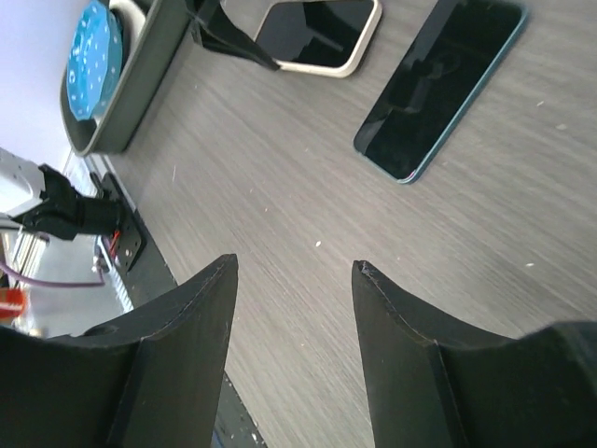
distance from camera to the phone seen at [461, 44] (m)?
approximately 0.272 metres
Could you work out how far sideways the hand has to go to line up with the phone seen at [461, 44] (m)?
0.123 metres to the right
